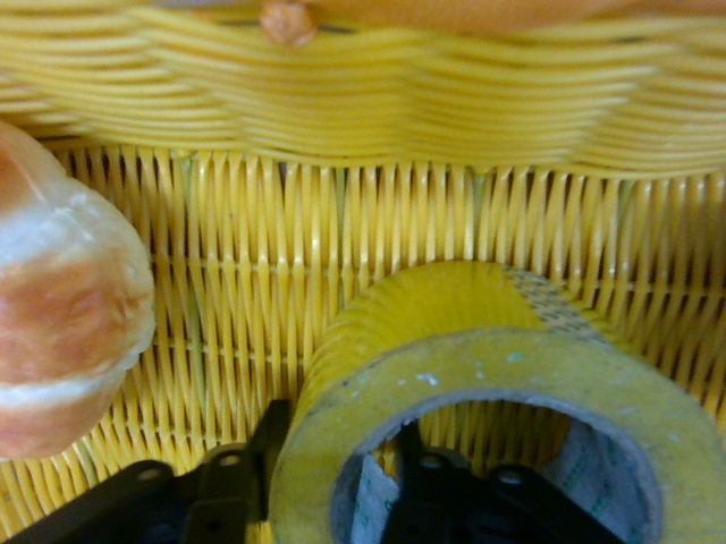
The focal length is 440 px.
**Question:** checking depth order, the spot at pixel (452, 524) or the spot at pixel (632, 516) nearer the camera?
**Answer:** spot at pixel (452, 524)

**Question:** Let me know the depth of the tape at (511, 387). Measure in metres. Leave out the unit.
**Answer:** 0.092

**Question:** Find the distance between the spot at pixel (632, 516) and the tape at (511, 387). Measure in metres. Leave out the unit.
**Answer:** 0.059

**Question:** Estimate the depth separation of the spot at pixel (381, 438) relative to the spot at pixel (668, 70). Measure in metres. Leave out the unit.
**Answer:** 0.022

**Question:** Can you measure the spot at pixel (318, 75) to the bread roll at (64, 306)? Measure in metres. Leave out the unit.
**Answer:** 0.076

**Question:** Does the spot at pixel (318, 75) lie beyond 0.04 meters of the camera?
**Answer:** Yep.

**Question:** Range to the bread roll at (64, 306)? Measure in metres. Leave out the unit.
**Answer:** 0.098

